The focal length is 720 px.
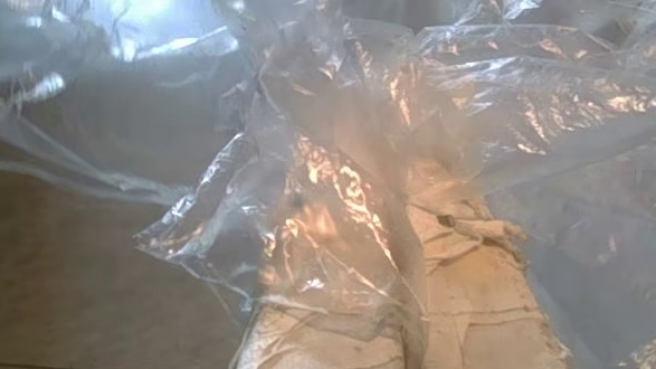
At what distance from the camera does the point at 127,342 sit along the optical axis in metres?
0.824

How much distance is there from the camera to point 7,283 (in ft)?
2.877

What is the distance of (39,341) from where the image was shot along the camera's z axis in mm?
830

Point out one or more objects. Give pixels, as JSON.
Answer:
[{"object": "trash bag", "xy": [490, 30]}]

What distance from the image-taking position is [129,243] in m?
0.900

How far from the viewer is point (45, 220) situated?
3.058 ft

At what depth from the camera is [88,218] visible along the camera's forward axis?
3.045 feet

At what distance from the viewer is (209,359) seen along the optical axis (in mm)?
806
